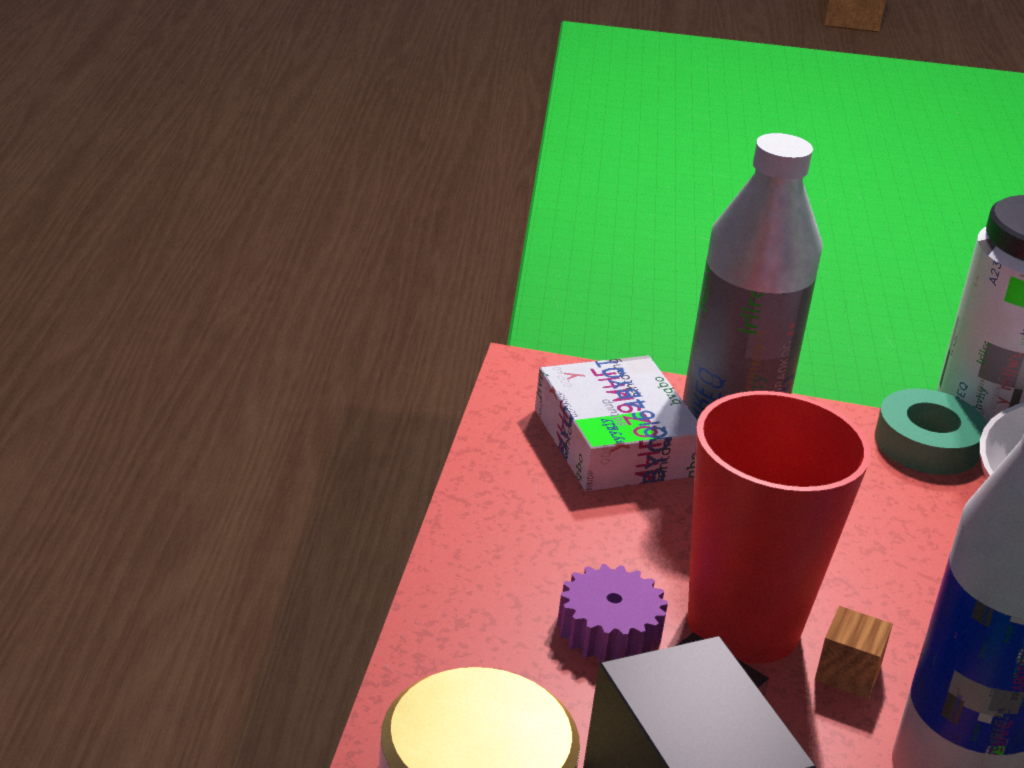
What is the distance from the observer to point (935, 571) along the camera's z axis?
873mm

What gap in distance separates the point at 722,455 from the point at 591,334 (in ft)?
0.88

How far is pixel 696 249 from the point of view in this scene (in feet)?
3.83

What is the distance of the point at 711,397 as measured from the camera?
0.93 meters

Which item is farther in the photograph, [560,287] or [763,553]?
[560,287]

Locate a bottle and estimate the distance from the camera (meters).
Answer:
(757, 281), 0.887 meters

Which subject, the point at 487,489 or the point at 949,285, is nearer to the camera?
the point at 487,489

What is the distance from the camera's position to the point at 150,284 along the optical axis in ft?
8.40

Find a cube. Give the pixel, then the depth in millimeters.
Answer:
(853, 651), 775 millimeters

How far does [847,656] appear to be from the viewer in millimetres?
778

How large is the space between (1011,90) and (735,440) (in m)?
0.82

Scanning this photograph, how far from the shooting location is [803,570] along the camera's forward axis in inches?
30.03

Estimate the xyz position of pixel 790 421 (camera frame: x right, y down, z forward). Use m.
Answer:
(0.135, 0.018, 0.798)

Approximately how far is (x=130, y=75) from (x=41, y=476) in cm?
133.8

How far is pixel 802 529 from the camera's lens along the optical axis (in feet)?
2.44

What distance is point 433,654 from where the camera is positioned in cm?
78.5

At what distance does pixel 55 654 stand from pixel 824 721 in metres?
1.28

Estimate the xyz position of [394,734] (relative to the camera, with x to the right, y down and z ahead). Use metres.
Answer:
(-0.049, 0.147, 0.690)

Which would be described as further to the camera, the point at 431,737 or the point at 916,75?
the point at 916,75
